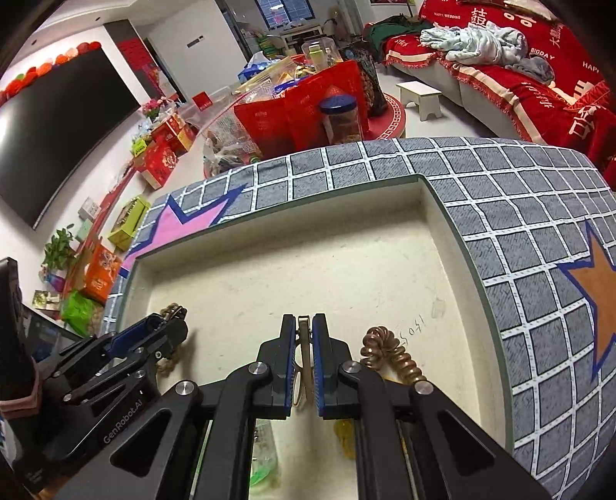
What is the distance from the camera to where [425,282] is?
14.3 cm

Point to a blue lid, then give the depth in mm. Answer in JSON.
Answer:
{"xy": [338, 104], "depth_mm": 451}

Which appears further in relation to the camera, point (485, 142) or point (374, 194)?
point (485, 142)

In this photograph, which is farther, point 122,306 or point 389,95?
point 389,95

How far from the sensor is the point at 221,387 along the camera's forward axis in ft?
0.232

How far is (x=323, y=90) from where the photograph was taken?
0.480 metres

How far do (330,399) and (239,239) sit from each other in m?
0.157

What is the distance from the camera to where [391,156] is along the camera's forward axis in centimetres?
21.9

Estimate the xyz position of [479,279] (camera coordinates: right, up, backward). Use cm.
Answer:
(9.5, -0.9, -10.1)

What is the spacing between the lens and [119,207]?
1446 mm

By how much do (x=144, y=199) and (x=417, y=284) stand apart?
1.907 m

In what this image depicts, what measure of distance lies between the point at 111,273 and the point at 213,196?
142.4 centimetres

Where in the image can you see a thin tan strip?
[305, 354]

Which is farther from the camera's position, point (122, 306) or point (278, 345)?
point (122, 306)

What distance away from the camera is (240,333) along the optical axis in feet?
0.545

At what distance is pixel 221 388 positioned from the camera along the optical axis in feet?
0.233

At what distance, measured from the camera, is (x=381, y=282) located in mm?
154

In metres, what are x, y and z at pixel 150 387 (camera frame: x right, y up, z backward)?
(-0.075, -0.062, -0.088)

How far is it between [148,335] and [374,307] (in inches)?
6.55

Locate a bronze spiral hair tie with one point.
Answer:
(389,357)
